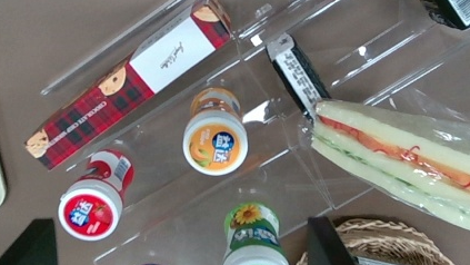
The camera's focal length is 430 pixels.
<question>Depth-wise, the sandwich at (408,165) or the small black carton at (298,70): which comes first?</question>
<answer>the sandwich</answer>
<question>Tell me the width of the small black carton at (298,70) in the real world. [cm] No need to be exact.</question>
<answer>3 cm</answer>
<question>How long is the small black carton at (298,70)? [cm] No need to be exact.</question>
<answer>7 cm</answer>
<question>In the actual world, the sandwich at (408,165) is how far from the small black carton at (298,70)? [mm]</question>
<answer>114 mm</answer>
